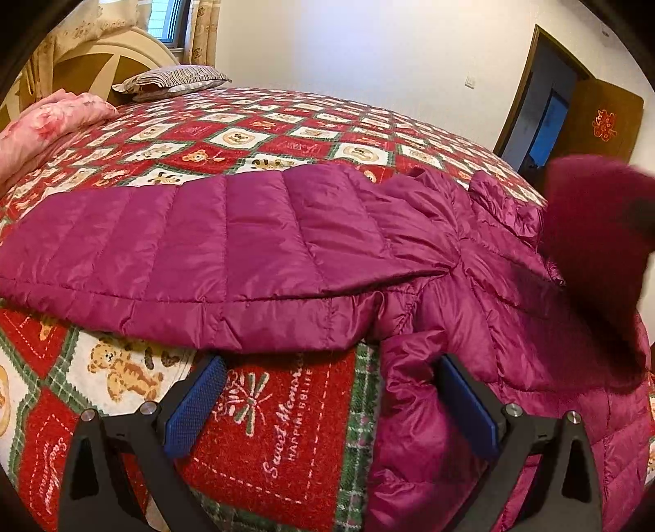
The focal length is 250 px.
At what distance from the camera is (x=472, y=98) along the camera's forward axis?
1415 mm

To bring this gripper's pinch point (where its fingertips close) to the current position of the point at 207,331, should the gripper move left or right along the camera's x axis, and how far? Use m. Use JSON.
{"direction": "left", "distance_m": 0.053}

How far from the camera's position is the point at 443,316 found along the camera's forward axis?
0.385 feet

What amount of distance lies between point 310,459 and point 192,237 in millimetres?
128

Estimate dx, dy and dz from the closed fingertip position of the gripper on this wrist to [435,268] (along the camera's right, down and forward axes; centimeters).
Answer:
(6.1, -4.3, 0.8)

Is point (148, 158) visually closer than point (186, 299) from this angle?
No

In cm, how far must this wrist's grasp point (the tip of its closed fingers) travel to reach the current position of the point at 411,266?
6.3

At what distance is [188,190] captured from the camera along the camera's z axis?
16.3cm

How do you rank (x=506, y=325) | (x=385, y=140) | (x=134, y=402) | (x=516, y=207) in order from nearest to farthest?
(x=134, y=402) < (x=506, y=325) < (x=516, y=207) < (x=385, y=140)

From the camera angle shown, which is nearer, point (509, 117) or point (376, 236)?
point (376, 236)

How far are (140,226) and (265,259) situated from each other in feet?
0.31

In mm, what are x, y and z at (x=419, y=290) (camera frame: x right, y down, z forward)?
(47, 4, 130)

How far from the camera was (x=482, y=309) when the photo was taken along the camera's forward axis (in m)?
0.13

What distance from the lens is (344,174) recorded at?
0.616 ft

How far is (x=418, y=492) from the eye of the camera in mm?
66

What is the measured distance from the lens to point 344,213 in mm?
158

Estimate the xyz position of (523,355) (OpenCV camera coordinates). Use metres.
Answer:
(0.115, 0.043, 0.115)

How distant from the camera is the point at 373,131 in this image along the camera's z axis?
488 millimetres

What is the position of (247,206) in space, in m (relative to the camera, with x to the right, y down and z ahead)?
(-0.054, -0.049, 0.154)

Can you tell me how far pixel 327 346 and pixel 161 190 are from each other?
17.9 centimetres

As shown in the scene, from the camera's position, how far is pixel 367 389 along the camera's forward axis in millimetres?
109

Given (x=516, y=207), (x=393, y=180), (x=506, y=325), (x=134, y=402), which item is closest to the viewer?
(x=134, y=402)

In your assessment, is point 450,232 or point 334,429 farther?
point 450,232

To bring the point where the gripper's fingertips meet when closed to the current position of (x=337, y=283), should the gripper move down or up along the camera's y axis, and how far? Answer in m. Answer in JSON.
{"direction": "up", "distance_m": 0.034}

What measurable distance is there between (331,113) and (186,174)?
506 millimetres

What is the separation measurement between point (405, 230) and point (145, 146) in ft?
1.32

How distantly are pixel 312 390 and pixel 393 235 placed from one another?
3.94 inches
